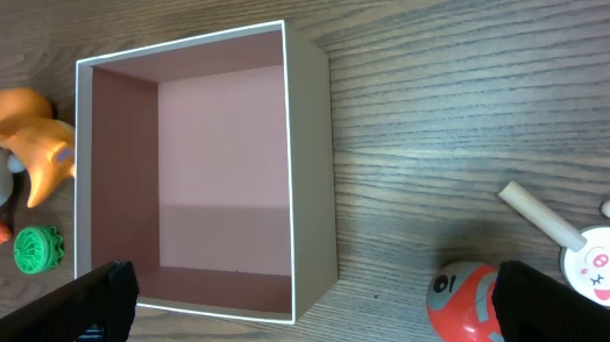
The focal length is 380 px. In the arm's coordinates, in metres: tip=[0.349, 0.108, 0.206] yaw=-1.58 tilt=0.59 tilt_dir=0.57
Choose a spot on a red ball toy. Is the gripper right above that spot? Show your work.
Red ball toy: pixel (461, 286)
Going straight down, the gripper lands at: (404, 202)
Gap right in the picture ≈ 0.039 m
Gap up in the picture ≈ -0.045 m
Picture right, in the arm's axes = (cos(yaw), sin(yaw)) = (cos(-1.58), sin(-1.58)) = (-0.009, -1.000)
Picture up, in the arm's axes = (-sin(yaw), cos(yaw)) = (1.000, -0.009)
Move = gap right × picture right + gap up × picture up = 0.039 × (-0.009, -1.000) + (-0.045) × (1.000, -0.009) = (-0.045, -0.039) m
Target = tip + move = (0.349, 0.108) + (-0.045, -0.039) = (0.304, 0.069) m
Distance to move = √((-0.045)² + (-0.039)²) = 0.060 m
Lined up (within 0.02 m)? 0.060 ≥ 0.02, so no
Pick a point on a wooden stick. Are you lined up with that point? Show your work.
Wooden stick: pixel (518, 198)
Going straight down, the gripper lands at: (404, 202)
Gap right in the picture ≈ 0.077 m
Gap up in the picture ≈ 0.008 m
Picture right, in the arm's axes = (cos(yaw), sin(yaw)) = (cos(-1.58), sin(-1.58)) = (-0.009, -1.000)
Picture up, in the arm's axes = (-sin(yaw), cos(yaw)) = (1.000, -0.009)
Move = gap right × picture right + gap up × picture up = 0.077 × (-0.009, -1.000) + 0.008 × (1.000, -0.009) = (0.007, -0.077) m
Target = tip + move = (0.349, 0.108) + (0.007, -0.077) = (0.356, 0.031) m
Distance to move = √(0.007² + (-0.077)²) = 0.077 m
Lined up (within 0.02 m)? 0.077 ≥ 0.02, so no
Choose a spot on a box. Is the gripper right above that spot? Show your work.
Box: pixel (205, 161)
Going straight down, the gripper lands at: (404, 202)
Gap right in the picture ≈ -0.188 m
Gap up in the picture ≈ 0.033 m
Picture right, in the arm's axes = (cos(yaw), sin(yaw)) = (cos(-1.58), sin(-1.58)) = (-0.009, -1.000)
Picture up, in the arm's axes = (-sin(yaw), cos(yaw)) = (1.000, -0.009)
Move = gap right × picture right + gap up × picture up = -0.188 × (-0.009, -1.000) + 0.033 × (1.000, -0.009) = (0.035, 0.188) m
Target = tip + move = (0.349, 0.108) + (0.035, 0.188) = (0.384, 0.296) m
Distance to move = √(0.035² + 0.188²) = 0.191 m
Lined up (within 0.02 m)? 0.191 ≥ 0.02, so no
